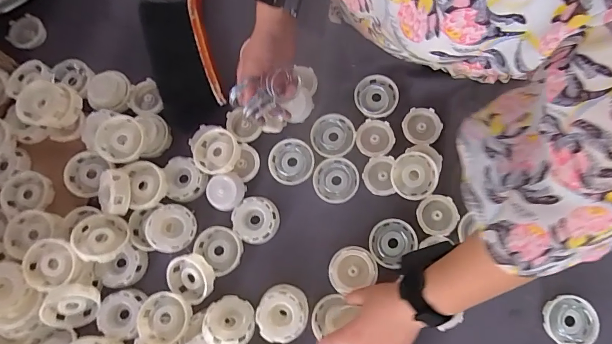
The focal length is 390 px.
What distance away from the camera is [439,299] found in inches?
14.95

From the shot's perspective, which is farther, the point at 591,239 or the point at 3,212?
the point at 3,212

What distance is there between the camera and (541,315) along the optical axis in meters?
0.493

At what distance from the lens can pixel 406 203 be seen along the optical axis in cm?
53.1

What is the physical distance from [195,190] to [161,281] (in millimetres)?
130

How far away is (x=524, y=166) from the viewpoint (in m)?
0.312

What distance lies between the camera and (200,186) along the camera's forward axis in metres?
0.586

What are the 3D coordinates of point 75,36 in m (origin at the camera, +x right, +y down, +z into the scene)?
(-0.369, -0.223, 0.687)

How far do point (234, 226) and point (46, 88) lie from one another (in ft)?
1.105

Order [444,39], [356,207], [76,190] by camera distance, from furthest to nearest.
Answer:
[76,190], [356,207], [444,39]

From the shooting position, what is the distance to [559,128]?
0.254 metres

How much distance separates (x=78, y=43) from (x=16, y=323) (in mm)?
424

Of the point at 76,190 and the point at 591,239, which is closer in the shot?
the point at 591,239

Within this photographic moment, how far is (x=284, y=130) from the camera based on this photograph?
578 millimetres

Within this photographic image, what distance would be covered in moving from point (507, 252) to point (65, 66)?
67.9 cm

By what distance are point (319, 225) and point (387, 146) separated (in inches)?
5.91

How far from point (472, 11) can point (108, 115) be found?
20.87 inches

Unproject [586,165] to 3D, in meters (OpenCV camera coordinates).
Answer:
(0.196, -0.005, 0.244)

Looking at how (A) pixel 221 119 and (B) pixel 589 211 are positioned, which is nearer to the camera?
(B) pixel 589 211

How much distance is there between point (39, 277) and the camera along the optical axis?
22.20 inches

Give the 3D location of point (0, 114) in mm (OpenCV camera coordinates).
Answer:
(-457, -89, 659)

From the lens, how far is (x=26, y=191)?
62.3cm

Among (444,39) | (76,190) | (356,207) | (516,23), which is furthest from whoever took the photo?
(76,190)
